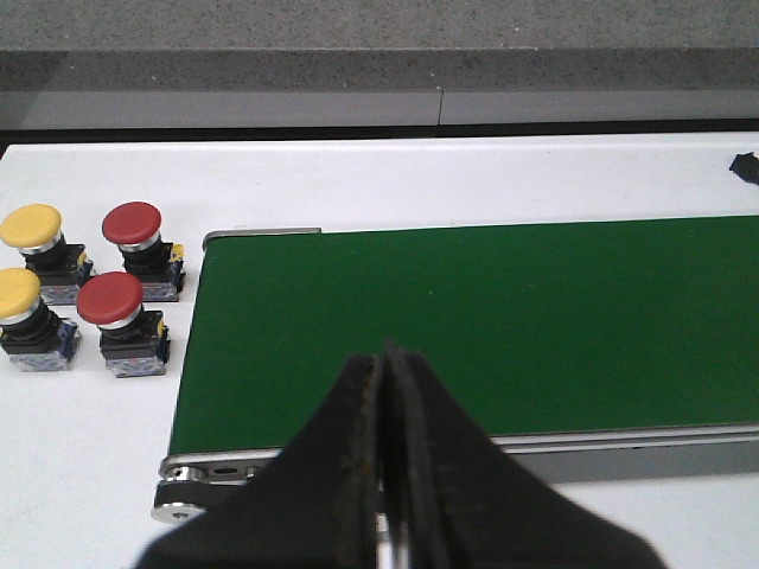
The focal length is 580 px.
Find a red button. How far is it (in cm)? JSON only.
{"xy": [131, 224], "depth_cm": 39.1}
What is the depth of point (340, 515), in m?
0.062
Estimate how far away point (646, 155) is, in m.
0.558
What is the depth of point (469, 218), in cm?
50.3
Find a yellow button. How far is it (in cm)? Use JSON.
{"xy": [32, 225], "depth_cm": 38.9}
